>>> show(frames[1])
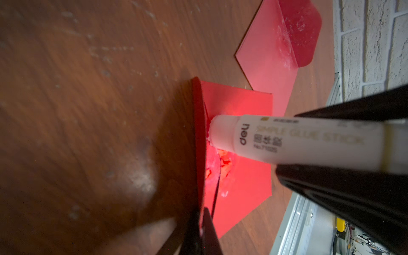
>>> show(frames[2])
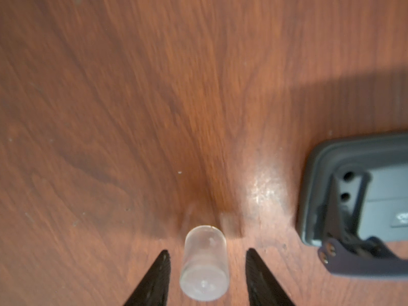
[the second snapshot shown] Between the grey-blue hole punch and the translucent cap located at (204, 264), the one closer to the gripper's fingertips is the translucent cap.
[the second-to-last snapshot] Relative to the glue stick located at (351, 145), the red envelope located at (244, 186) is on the left in the image.
